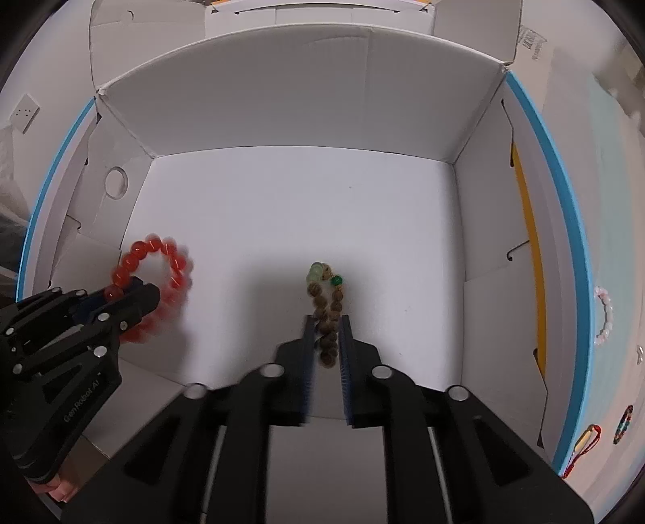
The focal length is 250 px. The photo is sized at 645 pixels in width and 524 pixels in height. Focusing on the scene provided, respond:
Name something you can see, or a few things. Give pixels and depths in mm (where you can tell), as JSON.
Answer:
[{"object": "red cord bracelet", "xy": [586, 448]}, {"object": "multicoloured bead bracelet", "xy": [622, 430]}, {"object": "open white cardboard box", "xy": [298, 121], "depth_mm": 180}, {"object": "white bead bracelet", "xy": [608, 314]}, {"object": "bed sheet", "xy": [532, 40]}]

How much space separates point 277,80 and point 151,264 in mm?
189

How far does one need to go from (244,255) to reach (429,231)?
14.5 cm

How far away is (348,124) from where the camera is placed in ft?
0.59

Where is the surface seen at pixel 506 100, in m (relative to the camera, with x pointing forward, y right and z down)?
(0.101, 0.112, -0.102)

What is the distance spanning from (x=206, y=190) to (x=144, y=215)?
0.08 m

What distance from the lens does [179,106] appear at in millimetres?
153

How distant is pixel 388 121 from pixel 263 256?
145 millimetres

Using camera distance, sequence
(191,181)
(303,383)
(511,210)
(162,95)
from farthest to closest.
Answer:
1. (191,181)
2. (162,95)
3. (511,210)
4. (303,383)

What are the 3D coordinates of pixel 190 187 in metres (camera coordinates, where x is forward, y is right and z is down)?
(0.205, -0.133, -0.073)

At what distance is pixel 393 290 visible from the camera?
0.571 ft

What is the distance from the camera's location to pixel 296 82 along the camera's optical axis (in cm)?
14.1

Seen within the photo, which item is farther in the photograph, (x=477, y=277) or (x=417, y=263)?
(x=417, y=263)

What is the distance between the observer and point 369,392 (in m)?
0.07

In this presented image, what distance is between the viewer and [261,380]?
0.07 m

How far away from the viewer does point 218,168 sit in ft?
0.68

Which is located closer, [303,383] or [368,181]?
[303,383]

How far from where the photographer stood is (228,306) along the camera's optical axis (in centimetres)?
17.5
